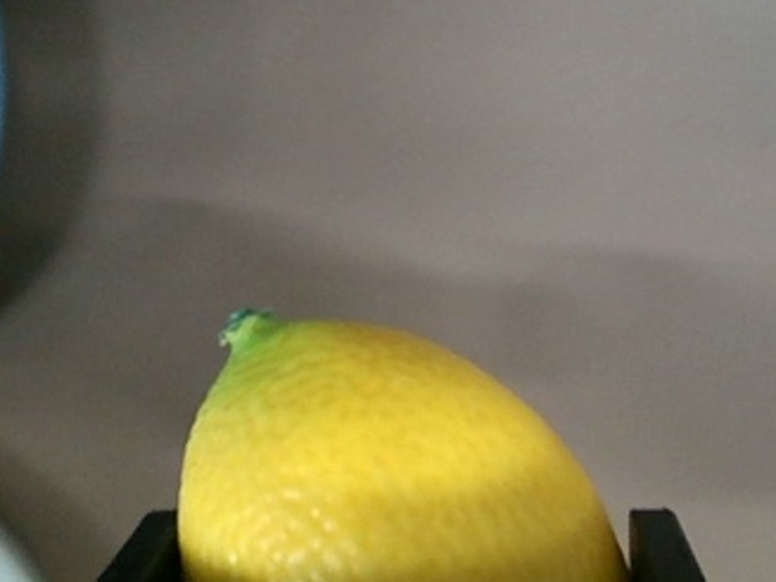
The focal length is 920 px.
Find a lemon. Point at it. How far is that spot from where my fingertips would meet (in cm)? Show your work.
Where the fingertips would meet: pixel (413, 535), depth ≈ 16.4 cm
Lemon: pixel (406, 566), depth ≈ 12.1 cm
Forward = object depth − fingertip depth = 12.1 − 16.4 = -4.3 cm
Right of the fingertips ≈ 0.2 cm
Down from the fingertips ≈ -1.1 cm
Total distance = √(forward² + right² + down²) = √((-4.3)² + 0.2² + (-1.1)²) = 4.4 cm
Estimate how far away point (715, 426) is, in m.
0.245
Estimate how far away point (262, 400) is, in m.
0.140
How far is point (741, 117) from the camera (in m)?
0.214
